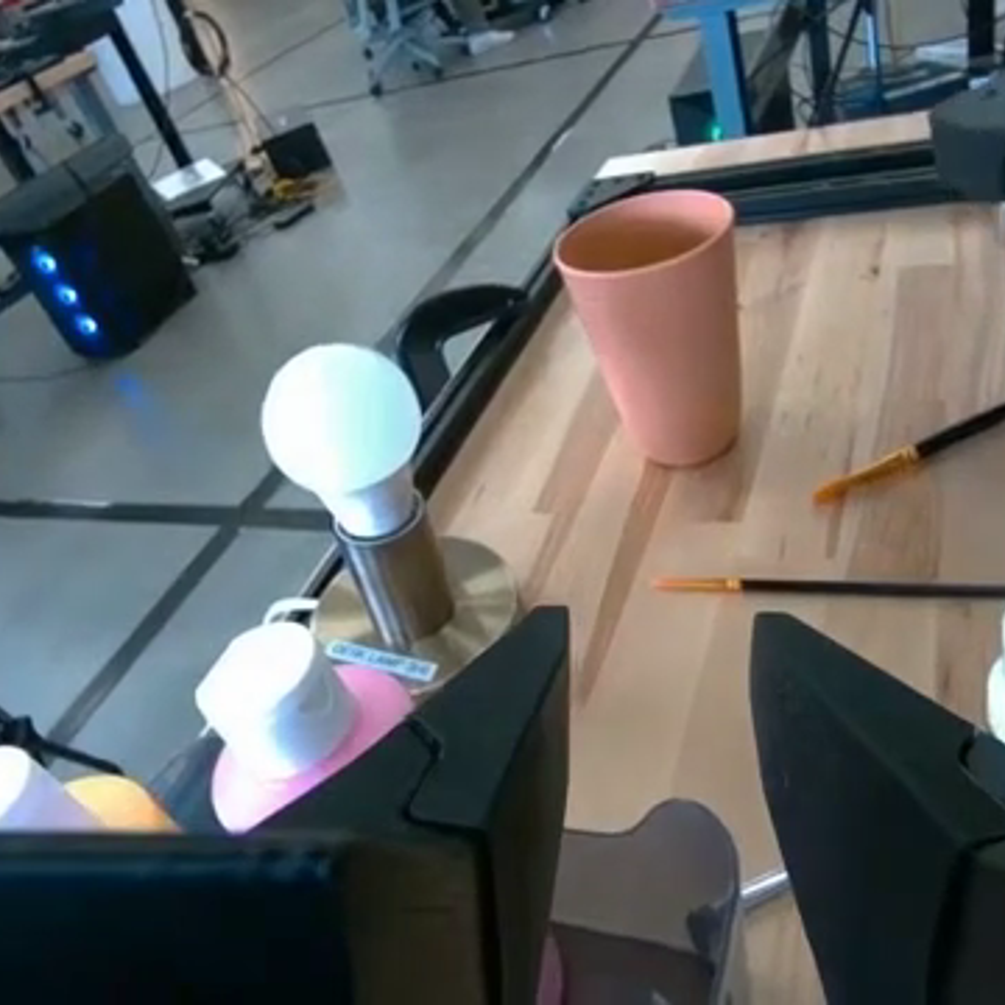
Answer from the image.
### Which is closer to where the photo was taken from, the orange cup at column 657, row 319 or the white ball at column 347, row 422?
white ball

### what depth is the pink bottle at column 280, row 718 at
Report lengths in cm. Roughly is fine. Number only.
19

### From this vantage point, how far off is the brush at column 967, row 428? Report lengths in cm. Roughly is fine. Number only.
44

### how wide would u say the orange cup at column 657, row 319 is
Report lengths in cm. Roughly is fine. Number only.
7

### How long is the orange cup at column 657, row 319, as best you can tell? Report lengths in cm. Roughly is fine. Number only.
13

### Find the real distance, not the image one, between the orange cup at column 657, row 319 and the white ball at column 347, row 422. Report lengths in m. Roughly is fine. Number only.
0.15

